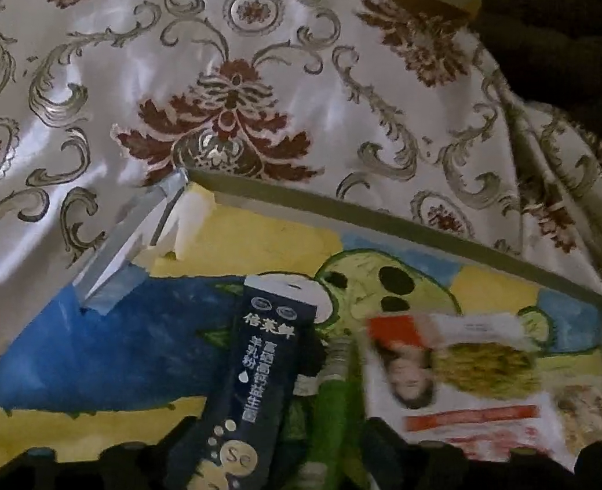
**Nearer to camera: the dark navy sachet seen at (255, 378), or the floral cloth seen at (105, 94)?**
The dark navy sachet

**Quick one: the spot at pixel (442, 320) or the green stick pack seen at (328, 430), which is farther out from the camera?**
The spot at pixel (442, 320)

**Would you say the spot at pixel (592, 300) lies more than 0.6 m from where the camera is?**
No

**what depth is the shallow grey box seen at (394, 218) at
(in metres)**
Approx. 0.295 m

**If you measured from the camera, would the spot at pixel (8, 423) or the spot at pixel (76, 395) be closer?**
The spot at pixel (8, 423)

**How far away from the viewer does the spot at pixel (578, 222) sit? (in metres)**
Approx. 0.392 m

